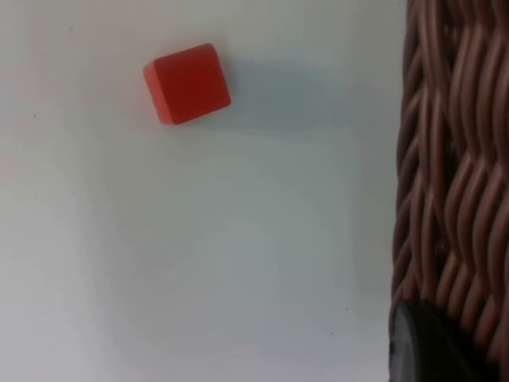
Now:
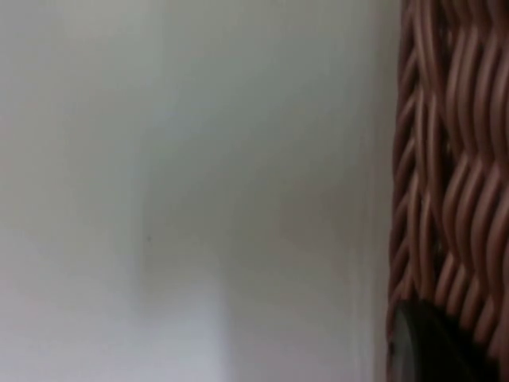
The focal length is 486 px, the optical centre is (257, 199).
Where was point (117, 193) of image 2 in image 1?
out of view
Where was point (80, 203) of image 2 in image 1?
out of view
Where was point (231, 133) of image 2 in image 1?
out of view
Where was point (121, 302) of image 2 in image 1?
out of view
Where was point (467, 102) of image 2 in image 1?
moved
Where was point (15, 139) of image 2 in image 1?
out of view
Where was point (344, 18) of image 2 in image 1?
out of view
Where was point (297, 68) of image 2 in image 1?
out of view
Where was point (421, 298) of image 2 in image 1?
on the gripper
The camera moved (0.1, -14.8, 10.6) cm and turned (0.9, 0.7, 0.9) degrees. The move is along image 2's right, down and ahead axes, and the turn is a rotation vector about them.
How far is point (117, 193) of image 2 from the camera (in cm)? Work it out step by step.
Same point in image 1: out of view, so can't triangulate
Depth ≈ 13.0 cm
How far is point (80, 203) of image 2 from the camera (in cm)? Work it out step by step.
Same point in image 1: out of view, so can't triangulate
Depth ≈ 12.7 cm
